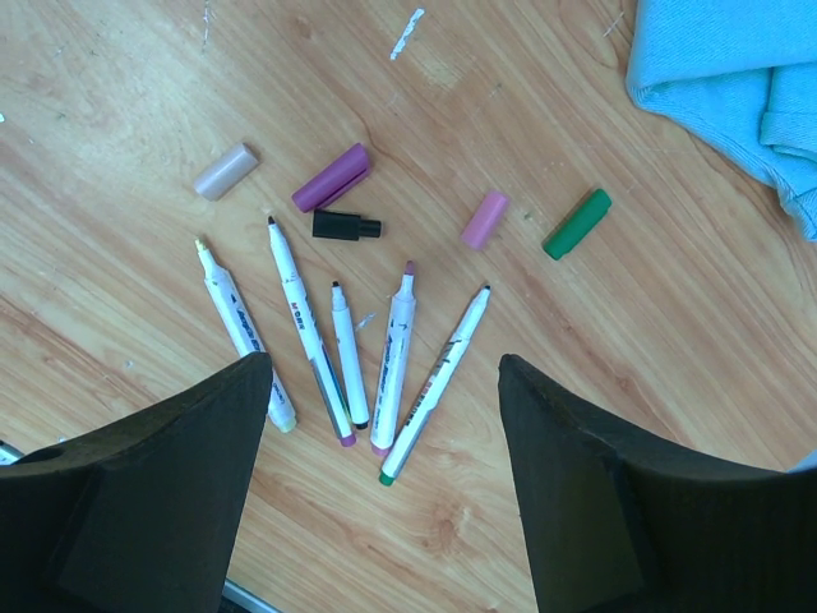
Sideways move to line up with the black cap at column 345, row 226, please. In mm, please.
Left: 23 millimeters
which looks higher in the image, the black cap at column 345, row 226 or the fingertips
The black cap at column 345, row 226
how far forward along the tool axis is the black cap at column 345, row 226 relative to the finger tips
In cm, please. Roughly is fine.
10 centimeters
